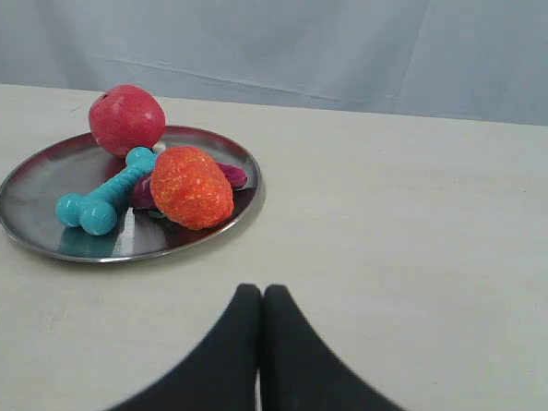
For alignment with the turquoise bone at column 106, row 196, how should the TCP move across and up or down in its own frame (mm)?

Left 137 mm, down 73 mm

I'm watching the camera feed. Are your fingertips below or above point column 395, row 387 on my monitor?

Above

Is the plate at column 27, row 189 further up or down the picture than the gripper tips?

Up

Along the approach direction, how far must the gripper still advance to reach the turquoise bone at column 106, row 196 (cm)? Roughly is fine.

31 cm

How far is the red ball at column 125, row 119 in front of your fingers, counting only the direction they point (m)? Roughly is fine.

0.41 m

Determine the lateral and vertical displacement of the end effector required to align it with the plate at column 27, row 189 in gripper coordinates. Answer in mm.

Left 229 mm, down 79 mm

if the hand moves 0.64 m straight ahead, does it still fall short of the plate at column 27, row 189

No

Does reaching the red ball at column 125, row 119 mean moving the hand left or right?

Left

